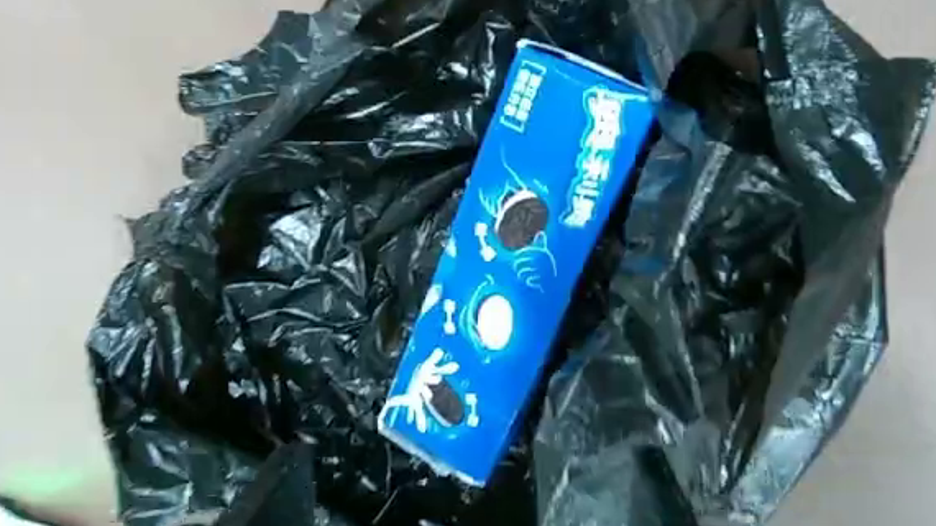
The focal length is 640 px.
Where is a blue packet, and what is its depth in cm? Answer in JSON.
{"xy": [572, 122], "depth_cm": 22.0}
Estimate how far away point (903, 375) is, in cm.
27.1
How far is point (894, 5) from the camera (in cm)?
23.9
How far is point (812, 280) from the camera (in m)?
0.181
